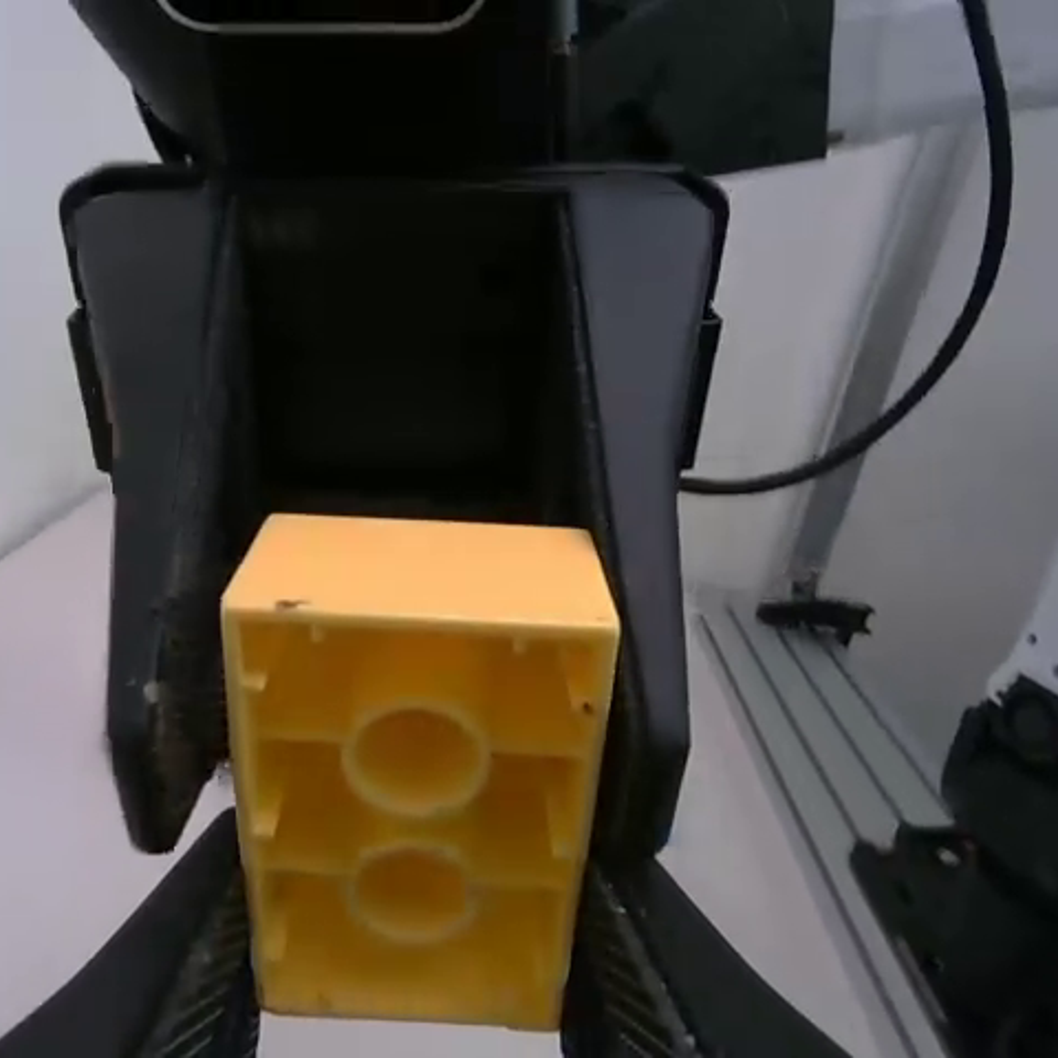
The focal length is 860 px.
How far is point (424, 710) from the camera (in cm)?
7.5
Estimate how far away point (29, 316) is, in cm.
78.6
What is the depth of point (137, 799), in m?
0.069
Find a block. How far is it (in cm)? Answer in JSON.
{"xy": [422, 666], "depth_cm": 7.0}
